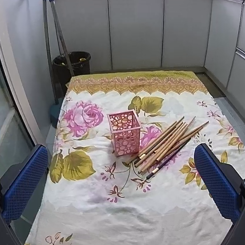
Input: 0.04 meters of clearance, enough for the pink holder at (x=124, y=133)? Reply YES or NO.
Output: NO
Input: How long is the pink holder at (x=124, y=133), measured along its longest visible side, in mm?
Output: 126 millimeters
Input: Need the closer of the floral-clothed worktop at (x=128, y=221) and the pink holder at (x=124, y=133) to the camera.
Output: the floral-clothed worktop
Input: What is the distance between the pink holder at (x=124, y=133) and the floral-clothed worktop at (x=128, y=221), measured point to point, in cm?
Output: 20.9 centimeters
